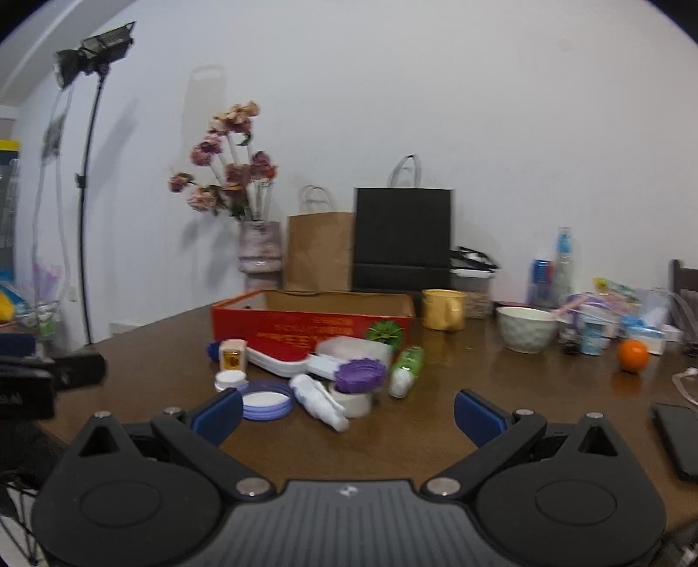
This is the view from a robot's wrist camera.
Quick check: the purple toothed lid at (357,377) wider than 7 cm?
No

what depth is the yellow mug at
66.4 cm

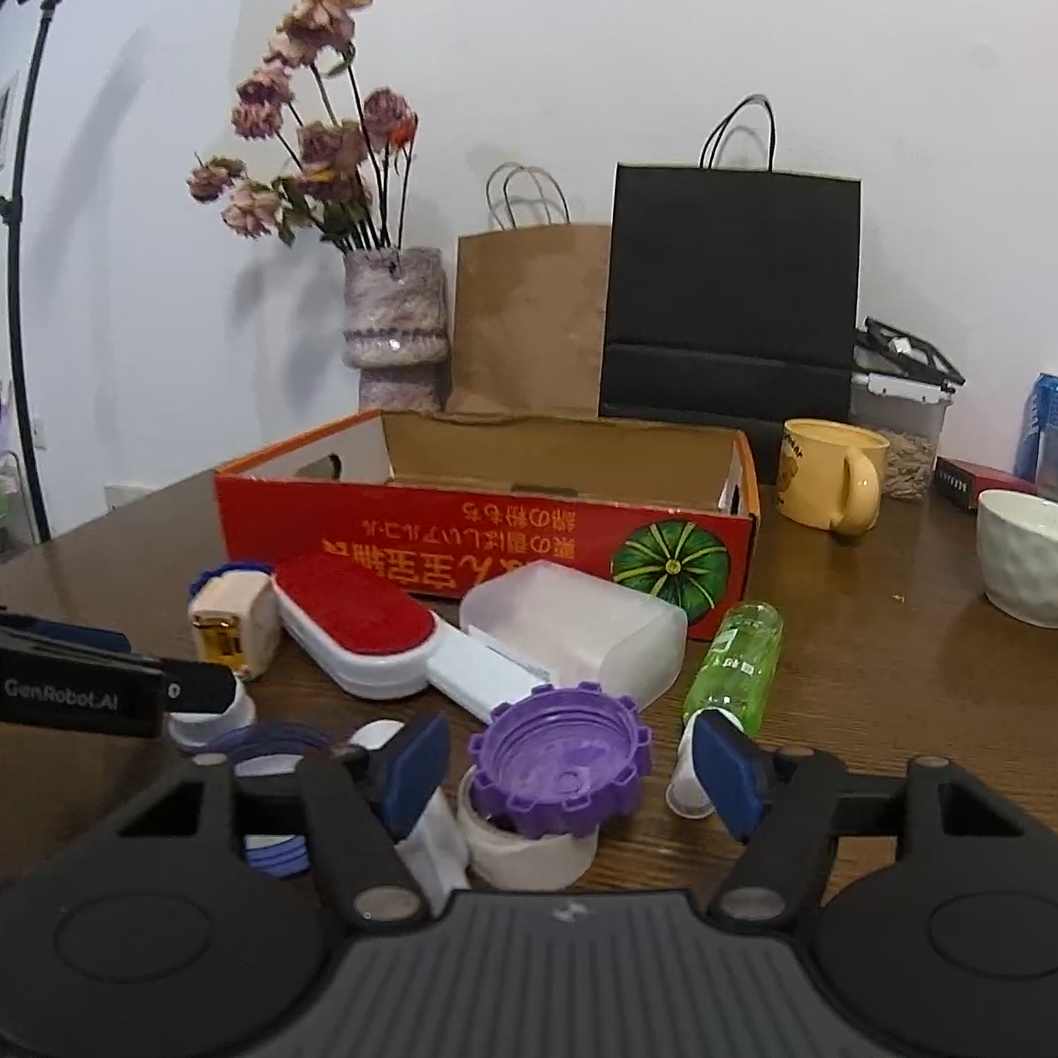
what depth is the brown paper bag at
65.9 cm

